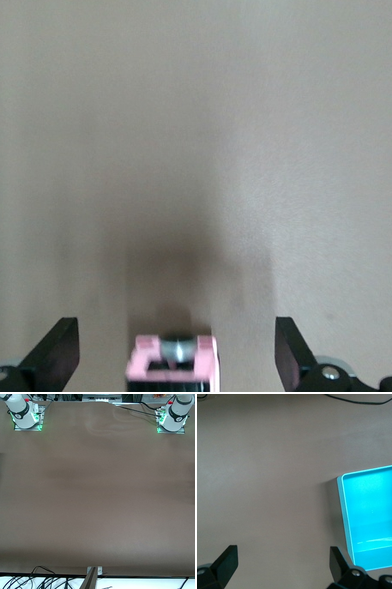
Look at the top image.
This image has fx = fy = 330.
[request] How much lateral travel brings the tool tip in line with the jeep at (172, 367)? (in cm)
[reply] 0.3 left
